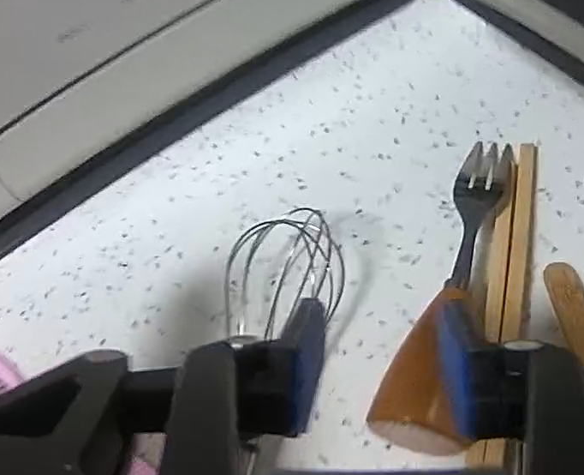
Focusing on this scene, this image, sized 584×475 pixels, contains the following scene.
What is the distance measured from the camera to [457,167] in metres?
0.284

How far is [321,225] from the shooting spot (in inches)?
11.39

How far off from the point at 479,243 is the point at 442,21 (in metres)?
0.160

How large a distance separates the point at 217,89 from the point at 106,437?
0.956ft

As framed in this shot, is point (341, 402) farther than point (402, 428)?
Yes

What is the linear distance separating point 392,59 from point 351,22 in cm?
4.2

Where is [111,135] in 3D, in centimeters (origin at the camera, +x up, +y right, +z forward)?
(5.2, -9.8, 33.4)

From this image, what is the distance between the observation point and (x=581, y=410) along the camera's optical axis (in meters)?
0.075

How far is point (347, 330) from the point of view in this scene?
0.841 feet

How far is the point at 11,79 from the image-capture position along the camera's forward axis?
283mm

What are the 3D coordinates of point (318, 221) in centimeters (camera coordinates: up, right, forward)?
(0.7, 1.2, 29.1)

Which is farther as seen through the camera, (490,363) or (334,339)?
(334,339)

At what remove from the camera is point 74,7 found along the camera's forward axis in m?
0.274

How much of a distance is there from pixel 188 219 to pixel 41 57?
10.8cm

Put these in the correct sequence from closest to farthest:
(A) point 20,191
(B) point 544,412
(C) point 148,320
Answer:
(B) point 544,412, (C) point 148,320, (A) point 20,191

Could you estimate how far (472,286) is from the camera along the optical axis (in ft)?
0.785

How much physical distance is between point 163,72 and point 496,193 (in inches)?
7.11

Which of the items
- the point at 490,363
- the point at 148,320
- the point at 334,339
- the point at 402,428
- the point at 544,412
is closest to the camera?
the point at 544,412

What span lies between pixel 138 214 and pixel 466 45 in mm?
197

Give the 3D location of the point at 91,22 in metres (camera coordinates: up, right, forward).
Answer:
(0.099, -0.098, 0.284)

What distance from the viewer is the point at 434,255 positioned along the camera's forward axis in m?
0.263

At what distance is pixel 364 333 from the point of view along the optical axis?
0.253m
